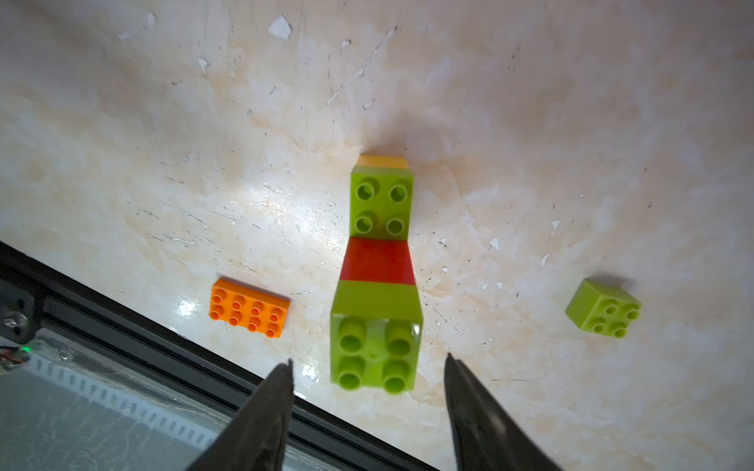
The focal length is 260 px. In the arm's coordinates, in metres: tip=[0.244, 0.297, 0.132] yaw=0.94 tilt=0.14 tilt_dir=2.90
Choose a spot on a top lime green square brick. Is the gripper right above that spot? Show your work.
Top lime green square brick: at (376, 350)
Spot straight below the gripper: (369, 377)
Error right in the picture ≈ 0.002 m
Error up in the picture ≈ 0.013 m
Picture right, in the arm's axes = (cos(yaw), sin(yaw)) = (cos(0.94), sin(0.94)) = (0.590, 0.808)
Picture up, in the arm's axes = (-sin(yaw), cos(yaw)) = (-0.808, 0.590)
Move = error right × picture right + error up × picture up = 0.002 × (0.590, 0.808) + 0.013 × (-0.808, 0.590) = (-0.009, 0.009) m
New position = tip + move = (0.244, 0.297) + (-0.009, 0.009) = (0.235, 0.306) m
Length of the move = √((-0.009)² + 0.009²) = 0.013 m
Lined up (within 0.02 m)? 0.013 < 0.02, so yes
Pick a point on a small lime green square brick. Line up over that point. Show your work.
Small lime green square brick: at (603, 308)
Spot straight below the gripper: (369, 377)
Error right in the picture ≈ 0.164 m
Error up in the picture ≈ -0.033 m (as if seen from straight overhead; perspective puts the point's pixel above the landing spot)
Picture right, in the arm's axes = (cos(yaw), sin(yaw)) = (cos(0.94), sin(0.94)) = (0.590, 0.808)
Picture up, in the arm's axes = (-sin(yaw), cos(yaw)) = (-0.808, 0.590)
Move = error right × picture right + error up × picture up = 0.164 × (0.590, 0.808) + (-0.033) × (-0.808, 0.590) = (0.123, 0.113) m
New position = tip + move = (0.244, 0.297) + (0.123, 0.113) = (0.367, 0.410) m
Length of the move = √(0.123² + 0.113²) = 0.167 m
Lined up already (within 0.02 m)? 0.167 ≥ 0.02, so no
